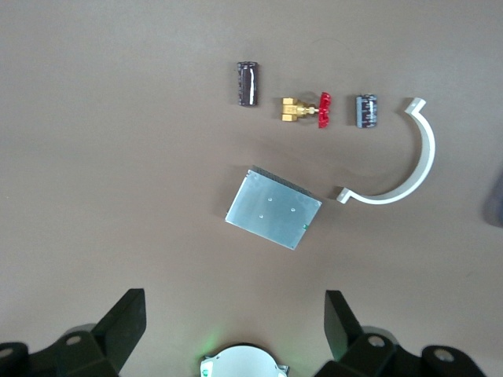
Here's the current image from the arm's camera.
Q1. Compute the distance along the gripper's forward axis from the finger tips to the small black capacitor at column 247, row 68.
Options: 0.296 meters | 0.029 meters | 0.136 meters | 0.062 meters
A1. 0.296 meters

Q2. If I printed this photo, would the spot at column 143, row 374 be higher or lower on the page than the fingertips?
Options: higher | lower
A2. lower

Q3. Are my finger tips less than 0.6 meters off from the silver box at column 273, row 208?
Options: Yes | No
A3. Yes

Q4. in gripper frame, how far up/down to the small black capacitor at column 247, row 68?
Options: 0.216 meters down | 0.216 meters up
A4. 0.216 meters up

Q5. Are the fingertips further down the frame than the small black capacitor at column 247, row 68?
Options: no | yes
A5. yes

